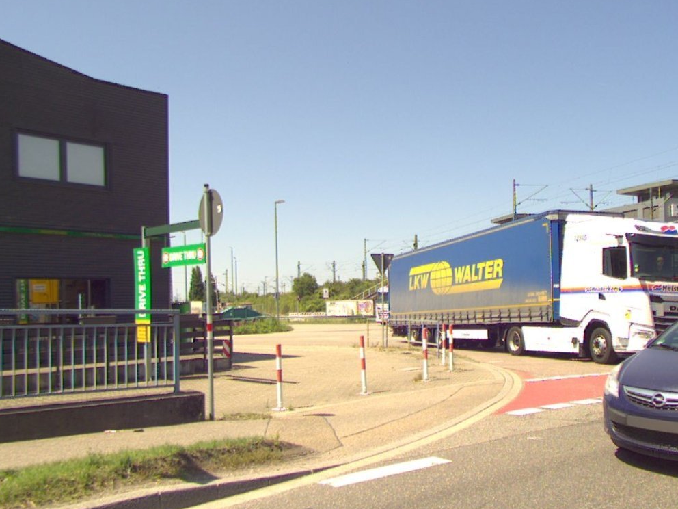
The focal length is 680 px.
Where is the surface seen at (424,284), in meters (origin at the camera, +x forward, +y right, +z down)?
(28.30, 3.57, 1.25)

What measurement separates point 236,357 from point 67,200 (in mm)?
6481

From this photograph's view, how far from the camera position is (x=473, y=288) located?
24.1 meters

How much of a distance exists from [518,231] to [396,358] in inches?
235

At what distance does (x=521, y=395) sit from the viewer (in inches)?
412

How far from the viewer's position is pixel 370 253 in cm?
2366

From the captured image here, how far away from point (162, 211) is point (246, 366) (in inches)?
197

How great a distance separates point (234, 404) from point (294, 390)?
1665mm

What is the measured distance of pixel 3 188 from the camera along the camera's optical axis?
53.1 feet

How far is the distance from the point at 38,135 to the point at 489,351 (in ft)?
50.3

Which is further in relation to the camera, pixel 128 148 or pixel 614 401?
pixel 128 148

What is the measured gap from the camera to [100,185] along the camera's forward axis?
17997 millimetres

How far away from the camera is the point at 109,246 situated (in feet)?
58.9

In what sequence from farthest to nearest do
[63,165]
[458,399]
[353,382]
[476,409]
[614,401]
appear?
[63,165] → [353,382] → [458,399] → [476,409] → [614,401]

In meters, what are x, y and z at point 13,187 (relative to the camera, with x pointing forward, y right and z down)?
(16.33, -7.73, -1.52)

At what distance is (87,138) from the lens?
58.3 ft

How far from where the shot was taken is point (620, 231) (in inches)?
671

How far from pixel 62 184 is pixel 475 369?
11041 millimetres

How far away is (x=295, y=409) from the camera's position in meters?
10.5

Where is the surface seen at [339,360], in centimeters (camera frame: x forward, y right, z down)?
(1839, 2, 279)

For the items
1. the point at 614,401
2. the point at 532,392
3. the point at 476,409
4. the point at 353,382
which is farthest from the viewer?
the point at 353,382

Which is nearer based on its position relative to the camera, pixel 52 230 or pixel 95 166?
pixel 52 230

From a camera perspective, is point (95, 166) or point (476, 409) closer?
point (476, 409)
